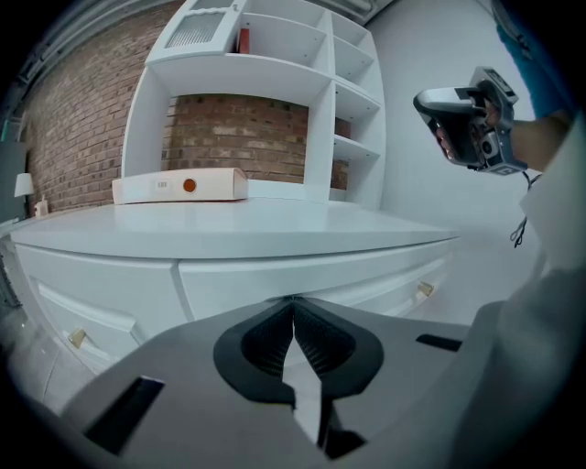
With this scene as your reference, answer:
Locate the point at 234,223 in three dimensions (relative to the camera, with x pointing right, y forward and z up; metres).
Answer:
(-0.044, 0.101, 0.008)

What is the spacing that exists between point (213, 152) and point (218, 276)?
0.718m

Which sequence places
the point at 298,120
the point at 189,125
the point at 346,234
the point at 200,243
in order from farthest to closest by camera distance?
the point at 298,120, the point at 189,125, the point at 346,234, the point at 200,243

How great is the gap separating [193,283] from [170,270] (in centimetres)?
1.5

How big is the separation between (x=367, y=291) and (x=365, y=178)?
2.118ft

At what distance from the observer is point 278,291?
97 mm

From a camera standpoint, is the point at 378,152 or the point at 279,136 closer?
the point at 378,152

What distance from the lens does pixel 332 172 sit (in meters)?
0.776

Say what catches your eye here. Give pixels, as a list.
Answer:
- small brass knob [423, 290]

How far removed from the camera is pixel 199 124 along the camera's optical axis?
19.32 inches

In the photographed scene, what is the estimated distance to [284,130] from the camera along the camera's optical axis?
0.631 m

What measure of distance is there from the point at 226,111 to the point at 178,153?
317 mm

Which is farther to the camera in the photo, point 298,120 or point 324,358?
point 298,120

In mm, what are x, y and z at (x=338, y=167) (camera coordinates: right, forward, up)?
(280, 774, 404)

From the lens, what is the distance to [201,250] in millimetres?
66

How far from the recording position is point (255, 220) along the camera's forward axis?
0.111 meters

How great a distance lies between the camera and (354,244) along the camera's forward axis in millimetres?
106

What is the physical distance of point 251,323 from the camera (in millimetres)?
65
